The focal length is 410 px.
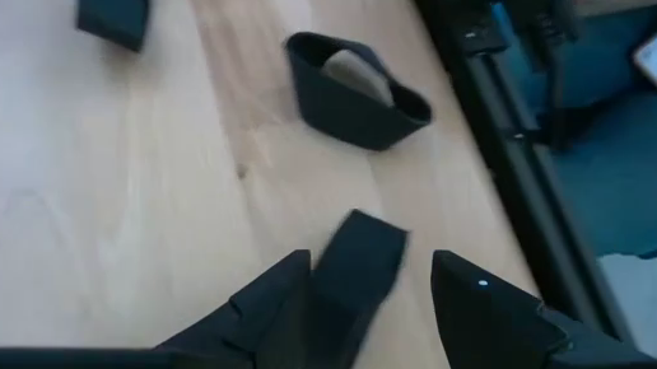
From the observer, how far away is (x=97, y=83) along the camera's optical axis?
142 mm

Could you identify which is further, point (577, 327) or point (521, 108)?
point (521, 108)

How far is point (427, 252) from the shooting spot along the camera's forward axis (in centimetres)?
14.7

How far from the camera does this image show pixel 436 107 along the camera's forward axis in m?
0.168

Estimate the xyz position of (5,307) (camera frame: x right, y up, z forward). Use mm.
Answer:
(-91, -35, 115)

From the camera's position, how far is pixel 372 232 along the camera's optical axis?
0.439 ft

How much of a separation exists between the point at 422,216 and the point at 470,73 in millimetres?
66

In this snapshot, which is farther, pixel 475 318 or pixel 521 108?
pixel 521 108

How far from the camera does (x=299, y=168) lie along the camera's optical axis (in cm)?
14.7

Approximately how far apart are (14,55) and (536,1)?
181 millimetres

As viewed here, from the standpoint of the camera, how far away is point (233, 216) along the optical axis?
13.7cm

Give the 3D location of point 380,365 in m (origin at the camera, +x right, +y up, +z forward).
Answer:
(0.017, -0.058, 0.130)

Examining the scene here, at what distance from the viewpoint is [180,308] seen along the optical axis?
0.124 meters

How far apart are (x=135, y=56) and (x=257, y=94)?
0.045 metres

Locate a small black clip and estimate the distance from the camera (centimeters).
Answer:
(352,292), 12.2 centimeters

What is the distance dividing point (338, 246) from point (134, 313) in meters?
0.064

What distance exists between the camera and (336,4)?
175 millimetres

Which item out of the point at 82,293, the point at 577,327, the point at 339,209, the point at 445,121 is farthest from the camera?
the point at 445,121
